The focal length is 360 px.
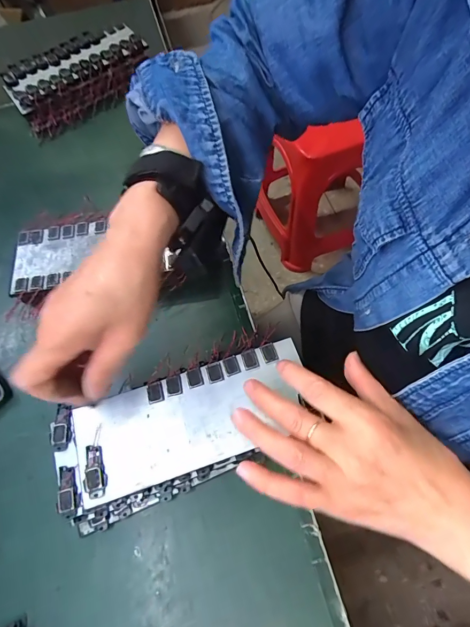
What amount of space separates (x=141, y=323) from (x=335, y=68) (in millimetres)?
227

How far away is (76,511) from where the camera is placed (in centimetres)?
28.9

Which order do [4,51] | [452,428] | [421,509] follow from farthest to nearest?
[4,51] > [452,428] > [421,509]

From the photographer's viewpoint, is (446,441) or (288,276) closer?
(446,441)

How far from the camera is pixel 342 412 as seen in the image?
228 mm

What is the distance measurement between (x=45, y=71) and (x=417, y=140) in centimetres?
56.2

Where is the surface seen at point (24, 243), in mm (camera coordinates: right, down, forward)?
(-233, -77, 410)

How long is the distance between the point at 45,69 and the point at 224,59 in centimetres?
39.3

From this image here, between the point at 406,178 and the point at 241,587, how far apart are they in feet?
1.06

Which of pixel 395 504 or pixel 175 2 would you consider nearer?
pixel 395 504

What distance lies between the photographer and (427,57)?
0.21 metres

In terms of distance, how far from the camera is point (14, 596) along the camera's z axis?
0.960 ft

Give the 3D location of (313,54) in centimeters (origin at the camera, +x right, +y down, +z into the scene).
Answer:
(5.7, -18.5, 25.7)

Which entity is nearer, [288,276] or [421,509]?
[421,509]

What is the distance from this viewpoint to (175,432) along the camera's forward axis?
0.30m

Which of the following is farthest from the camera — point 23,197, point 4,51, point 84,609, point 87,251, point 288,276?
point 288,276

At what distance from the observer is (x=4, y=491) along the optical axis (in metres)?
0.33

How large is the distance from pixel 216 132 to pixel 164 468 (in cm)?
26.0

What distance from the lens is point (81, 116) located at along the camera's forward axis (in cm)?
55.2

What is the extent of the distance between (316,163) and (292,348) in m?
0.76

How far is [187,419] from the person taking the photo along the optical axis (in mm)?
303

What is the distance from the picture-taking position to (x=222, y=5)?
7.300 ft

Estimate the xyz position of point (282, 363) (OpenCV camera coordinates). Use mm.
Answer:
(38, 40, 276)
